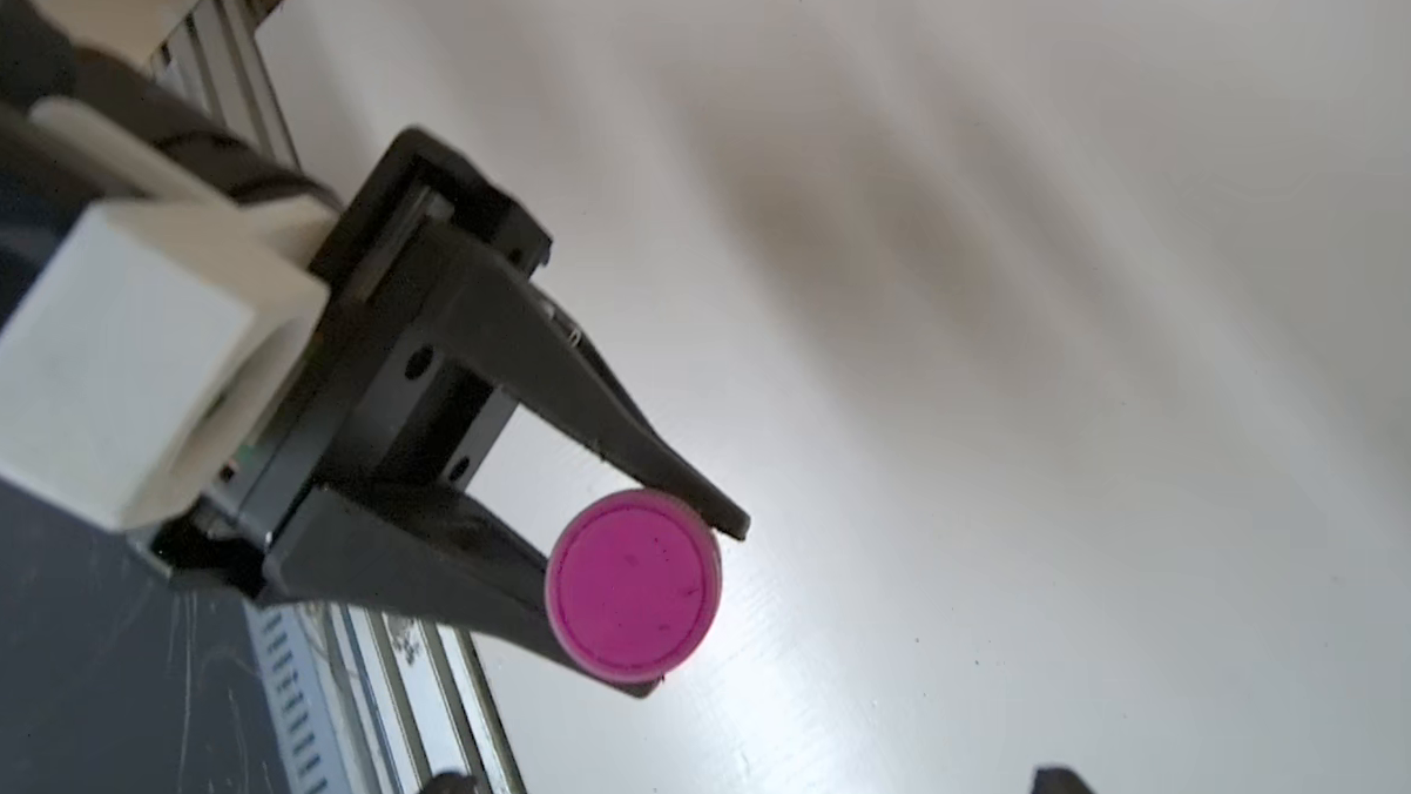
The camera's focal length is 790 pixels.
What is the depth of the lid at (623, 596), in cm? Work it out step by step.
True size: about 3.6 cm
Edges: (568, 652), (701, 519)
Apparent size = sqrt((701 - 568)^2 + (652 - 519)^2) = 188 px
Depth = focal length * true size / apparent size = 790 * 3.6 / 188 = 15.1 cm
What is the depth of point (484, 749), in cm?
37.2
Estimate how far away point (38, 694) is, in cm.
50.4
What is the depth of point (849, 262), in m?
0.34
